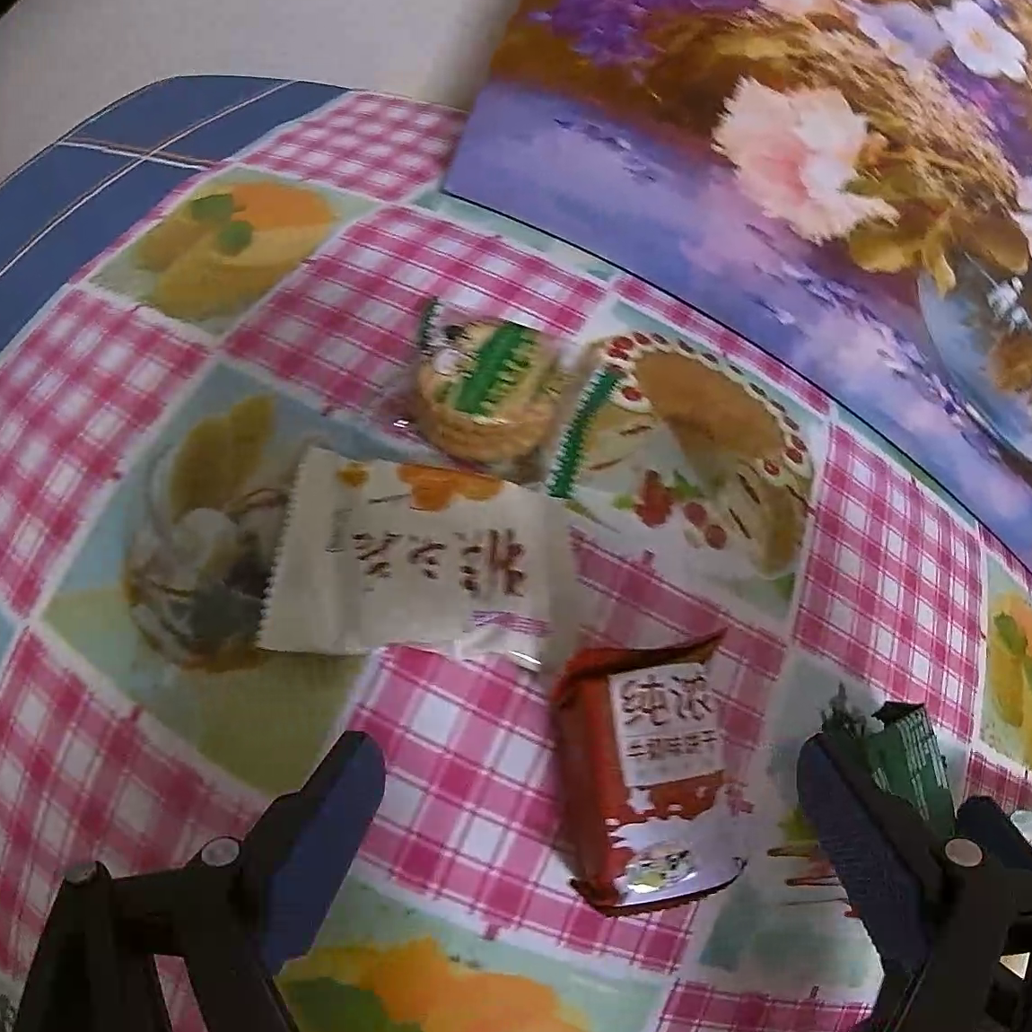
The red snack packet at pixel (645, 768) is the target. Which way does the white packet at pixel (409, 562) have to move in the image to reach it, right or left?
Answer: right
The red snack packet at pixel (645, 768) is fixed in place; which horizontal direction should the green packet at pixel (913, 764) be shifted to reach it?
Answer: left
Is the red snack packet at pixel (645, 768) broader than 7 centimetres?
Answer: no
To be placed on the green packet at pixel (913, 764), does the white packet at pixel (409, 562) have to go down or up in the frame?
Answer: down
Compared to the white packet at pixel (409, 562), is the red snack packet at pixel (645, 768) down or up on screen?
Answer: down
